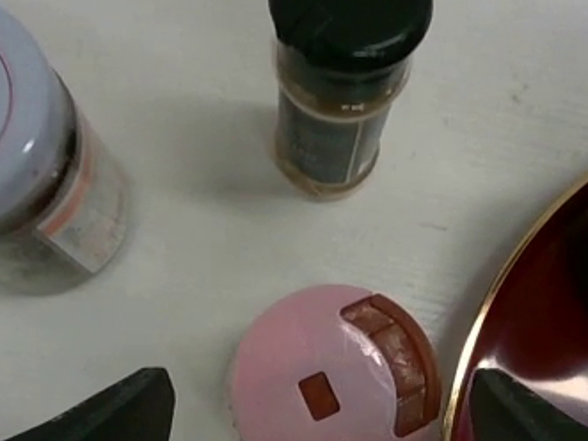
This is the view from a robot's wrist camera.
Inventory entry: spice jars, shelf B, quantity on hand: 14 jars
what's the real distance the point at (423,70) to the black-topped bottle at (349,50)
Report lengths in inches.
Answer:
4.9
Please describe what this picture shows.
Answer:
A gripper reaches over a pale surface holding a black-capped bottle, a grey-lidded jar, a round pink item with brown parts, and a dark red gold-rimmed object.
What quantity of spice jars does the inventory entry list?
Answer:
The entry lists 14 jars.
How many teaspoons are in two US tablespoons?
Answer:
There are six teaspoons in two US tablespoons.
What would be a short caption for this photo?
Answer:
Containers on a pale tabletop
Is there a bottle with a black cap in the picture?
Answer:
Yes, there is.
